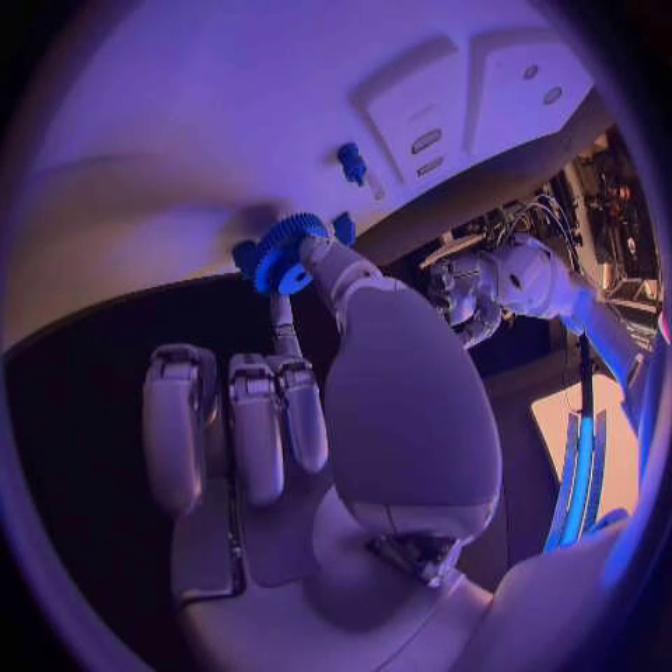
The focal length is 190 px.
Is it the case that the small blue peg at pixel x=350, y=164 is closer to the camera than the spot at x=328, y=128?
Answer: no
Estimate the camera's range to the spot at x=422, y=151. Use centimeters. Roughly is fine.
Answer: From the viewpoint of this photo, the spot at x=422, y=151 is 10 centimeters away.
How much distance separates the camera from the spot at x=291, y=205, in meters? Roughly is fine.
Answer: The estimated depth of the spot at x=291, y=205 from the camera is 0.12 meters.
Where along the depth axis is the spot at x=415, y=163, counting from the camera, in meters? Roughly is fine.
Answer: From the lens, the spot at x=415, y=163 is about 0.12 meters away.
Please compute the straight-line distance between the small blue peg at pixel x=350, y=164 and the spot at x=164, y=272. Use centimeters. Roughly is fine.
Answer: From the small blue peg at pixel x=350, y=164 to the spot at x=164, y=272 it is 14 centimeters.
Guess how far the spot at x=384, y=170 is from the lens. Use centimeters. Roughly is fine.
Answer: The distance between the lens and the spot at x=384, y=170 is 12 centimeters.
